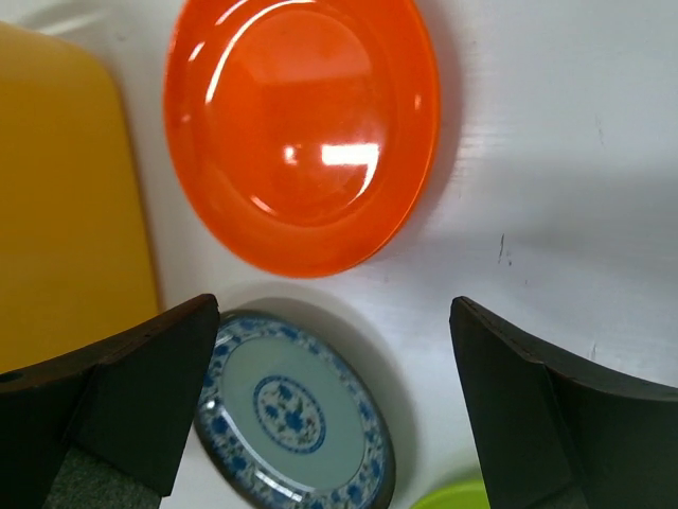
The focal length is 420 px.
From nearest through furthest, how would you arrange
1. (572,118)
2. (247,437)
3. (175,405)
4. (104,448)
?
(104,448)
(175,405)
(572,118)
(247,437)

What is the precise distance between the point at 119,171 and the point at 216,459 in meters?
0.20

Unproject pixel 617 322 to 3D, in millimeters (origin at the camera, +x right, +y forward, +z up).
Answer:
(105, 160, -28)

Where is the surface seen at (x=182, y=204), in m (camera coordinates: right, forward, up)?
(-0.102, 0.255, 0.029)

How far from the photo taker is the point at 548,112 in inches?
6.03

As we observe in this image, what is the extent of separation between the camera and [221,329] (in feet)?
0.83

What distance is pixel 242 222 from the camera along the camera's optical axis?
22.4cm

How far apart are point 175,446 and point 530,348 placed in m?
0.10

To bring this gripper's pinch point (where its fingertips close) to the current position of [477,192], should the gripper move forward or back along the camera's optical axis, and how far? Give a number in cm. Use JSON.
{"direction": "forward", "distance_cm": 2.3}

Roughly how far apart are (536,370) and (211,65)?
7.95 inches

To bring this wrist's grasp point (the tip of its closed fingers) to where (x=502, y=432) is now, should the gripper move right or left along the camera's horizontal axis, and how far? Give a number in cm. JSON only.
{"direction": "right", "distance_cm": 4.2}

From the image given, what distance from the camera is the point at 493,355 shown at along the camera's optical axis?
0.10 metres

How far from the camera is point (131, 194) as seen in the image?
25.7 cm

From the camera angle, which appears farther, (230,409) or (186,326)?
(230,409)

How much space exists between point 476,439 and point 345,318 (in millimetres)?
111

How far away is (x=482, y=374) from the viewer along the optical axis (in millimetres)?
110

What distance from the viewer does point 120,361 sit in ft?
0.28

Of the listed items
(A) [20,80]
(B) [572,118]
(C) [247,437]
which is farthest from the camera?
(C) [247,437]

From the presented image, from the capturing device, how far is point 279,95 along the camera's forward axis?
0.20 metres

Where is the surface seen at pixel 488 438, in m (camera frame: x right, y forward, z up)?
(0.036, 0.106, -0.048)

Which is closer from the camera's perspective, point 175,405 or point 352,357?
point 175,405

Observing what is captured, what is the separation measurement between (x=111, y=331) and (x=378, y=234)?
0.17 metres

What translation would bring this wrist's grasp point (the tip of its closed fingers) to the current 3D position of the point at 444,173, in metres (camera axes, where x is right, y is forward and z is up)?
(0.047, 0.027, 0.052)

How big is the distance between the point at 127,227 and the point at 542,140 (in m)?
0.23

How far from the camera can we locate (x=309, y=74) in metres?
0.19

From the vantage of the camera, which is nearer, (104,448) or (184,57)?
(104,448)

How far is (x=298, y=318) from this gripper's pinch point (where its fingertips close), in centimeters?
9.0
